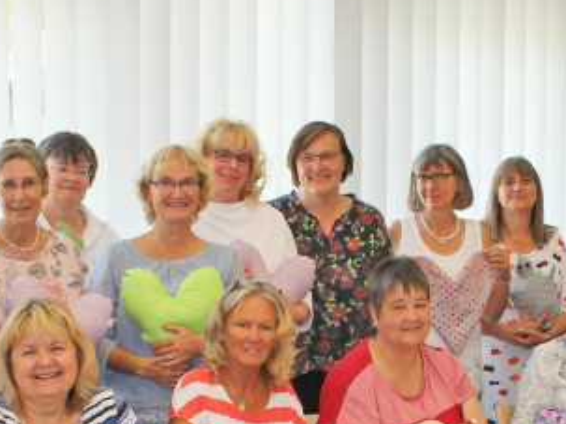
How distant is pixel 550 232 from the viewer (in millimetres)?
4403

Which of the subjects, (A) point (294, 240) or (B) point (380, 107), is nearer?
(A) point (294, 240)

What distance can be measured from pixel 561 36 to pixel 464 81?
0.61 meters

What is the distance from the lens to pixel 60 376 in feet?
9.42

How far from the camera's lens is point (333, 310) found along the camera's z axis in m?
4.06

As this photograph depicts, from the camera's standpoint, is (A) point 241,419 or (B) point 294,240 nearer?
(A) point 241,419

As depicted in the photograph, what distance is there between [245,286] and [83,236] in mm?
1066

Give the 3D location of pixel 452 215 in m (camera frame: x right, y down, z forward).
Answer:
(0.55, 0.01, 4.35)

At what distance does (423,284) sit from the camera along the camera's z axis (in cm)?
333

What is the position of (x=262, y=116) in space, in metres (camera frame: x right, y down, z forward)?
(-0.08, -0.36, 5.28)

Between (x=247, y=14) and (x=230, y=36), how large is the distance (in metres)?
0.11

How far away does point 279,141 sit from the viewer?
532cm

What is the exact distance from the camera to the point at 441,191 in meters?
4.21

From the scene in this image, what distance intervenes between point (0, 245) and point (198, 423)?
36.7 inches

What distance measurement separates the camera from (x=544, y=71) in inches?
240

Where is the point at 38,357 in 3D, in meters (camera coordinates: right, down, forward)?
(-0.51, 0.30, 2.85)

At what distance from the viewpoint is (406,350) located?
11.1ft

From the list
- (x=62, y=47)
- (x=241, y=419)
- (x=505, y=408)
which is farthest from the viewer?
(x=62, y=47)

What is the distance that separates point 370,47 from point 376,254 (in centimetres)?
162

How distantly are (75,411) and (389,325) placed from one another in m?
0.82

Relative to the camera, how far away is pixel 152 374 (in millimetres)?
3476

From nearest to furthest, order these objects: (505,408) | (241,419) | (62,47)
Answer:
(241,419) → (505,408) → (62,47)

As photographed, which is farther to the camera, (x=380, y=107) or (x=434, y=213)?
(x=380, y=107)
